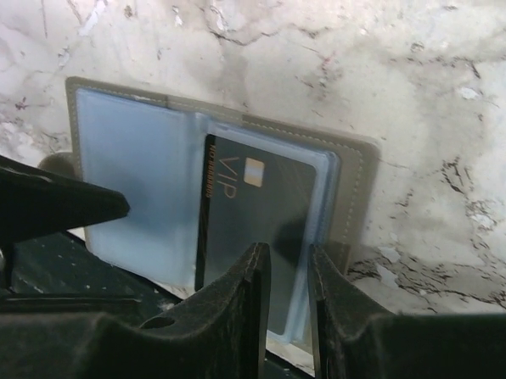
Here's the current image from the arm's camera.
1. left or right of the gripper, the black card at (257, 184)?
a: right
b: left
b: left
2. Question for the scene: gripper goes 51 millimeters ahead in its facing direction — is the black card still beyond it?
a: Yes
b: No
b: No
